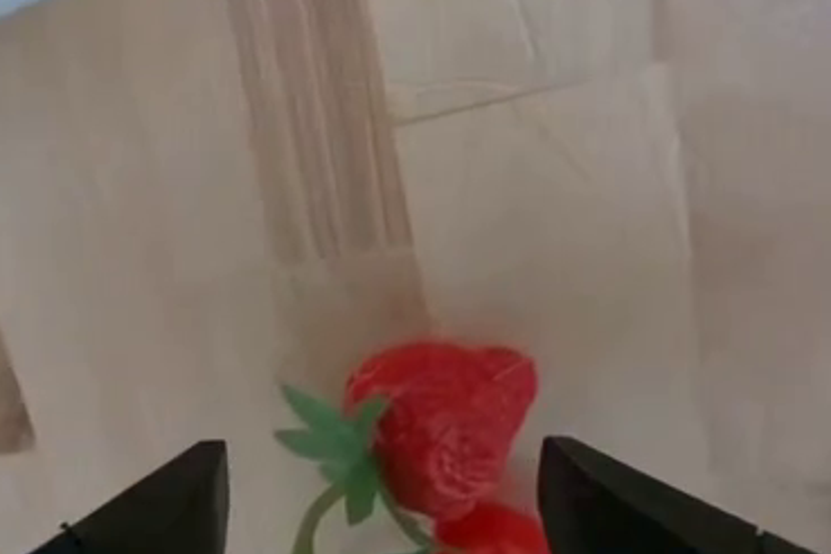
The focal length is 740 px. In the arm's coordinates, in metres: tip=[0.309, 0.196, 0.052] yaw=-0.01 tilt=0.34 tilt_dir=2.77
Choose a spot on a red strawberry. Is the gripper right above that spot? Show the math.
Red strawberry: at (460, 392)
Spot straight below the gripper: (414, 423)
Gap right in the picture ≈ 0.007 m
Gap up in the picture ≈ 0.005 m
Picture right, in the arm's axes = (cos(yaw), sin(yaw)) = (cos(-0.01), sin(-0.01)) = (1.000, -0.010)
Picture up, in the arm's axes = (-sin(yaw), cos(yaw)) = (0.010, 1.000)
Move = gap right · picture right + gap up · picture up = 0.007 · (1.000, -0.010) + 0.005 · (0.010, 1.000) = (0.007, 0.005) m
New position = tip + move = (0.309, 0.196) + (0.007, 0.005) = (0.316, 0.201) m
Distance to move = √(0.007² + 0.005²) = 0.009 m
Lined up (within 0.02 m)? 0.009 < 0.02, so yes
